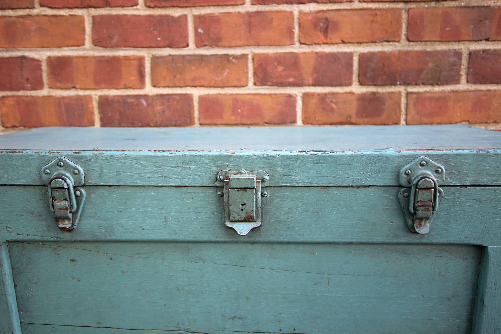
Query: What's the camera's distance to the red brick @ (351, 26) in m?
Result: 0.734 m
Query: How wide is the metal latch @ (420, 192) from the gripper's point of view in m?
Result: 0.058 m
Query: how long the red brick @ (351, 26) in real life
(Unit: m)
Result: 0.199 m
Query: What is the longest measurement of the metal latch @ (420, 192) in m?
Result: 0.099 m
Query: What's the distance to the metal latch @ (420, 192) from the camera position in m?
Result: 0.491 m
